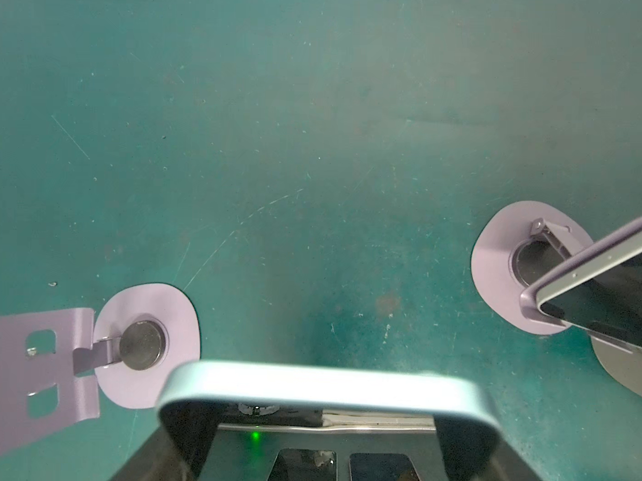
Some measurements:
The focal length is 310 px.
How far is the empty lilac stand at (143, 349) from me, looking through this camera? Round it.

0.22m

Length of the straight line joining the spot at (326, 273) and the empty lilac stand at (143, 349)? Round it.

0.14m

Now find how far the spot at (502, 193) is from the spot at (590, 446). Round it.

0.16m

